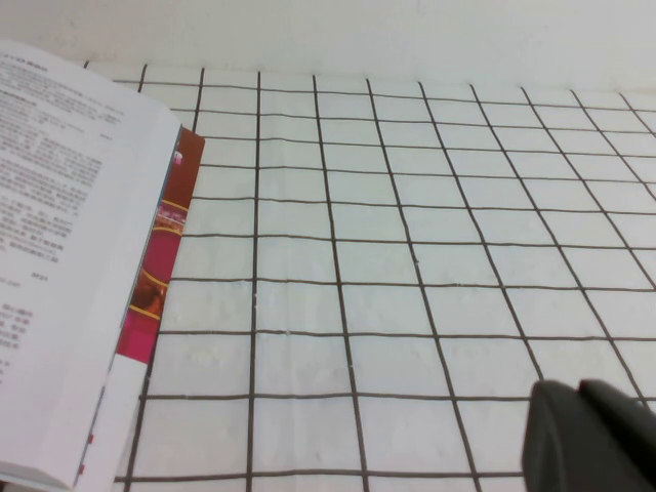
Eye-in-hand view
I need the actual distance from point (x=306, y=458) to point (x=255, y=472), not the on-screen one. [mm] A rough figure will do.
23 mm
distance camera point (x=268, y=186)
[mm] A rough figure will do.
433 mm
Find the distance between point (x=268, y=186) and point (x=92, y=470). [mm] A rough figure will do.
236 mm
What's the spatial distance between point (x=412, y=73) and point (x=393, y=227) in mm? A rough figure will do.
228 mm
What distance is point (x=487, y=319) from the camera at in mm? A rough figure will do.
356 mm
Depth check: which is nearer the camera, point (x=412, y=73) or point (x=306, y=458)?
Point (x=306, y=458)
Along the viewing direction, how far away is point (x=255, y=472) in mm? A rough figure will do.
265 mm
